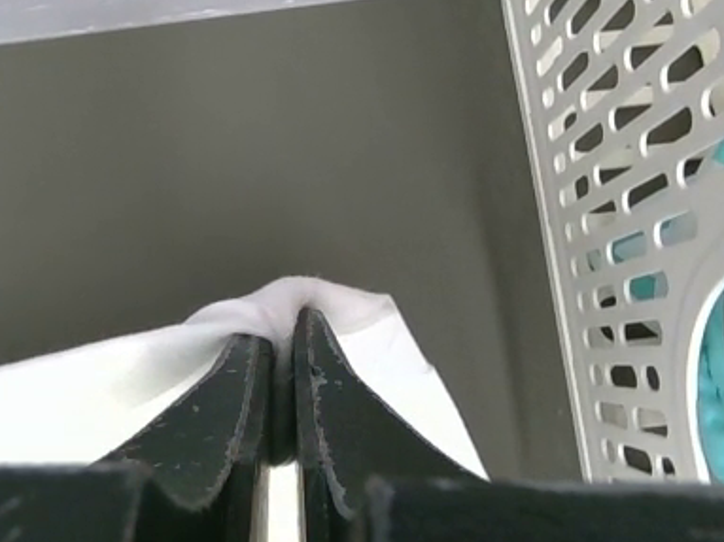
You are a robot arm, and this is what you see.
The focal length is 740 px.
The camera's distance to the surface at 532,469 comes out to 27cm.
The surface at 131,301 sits 27cm from the camera.
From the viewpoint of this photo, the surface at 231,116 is 28cm away.
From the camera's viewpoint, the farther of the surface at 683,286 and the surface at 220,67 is the surface at 220,67.
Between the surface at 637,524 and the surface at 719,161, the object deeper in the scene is the surface at 719,161.
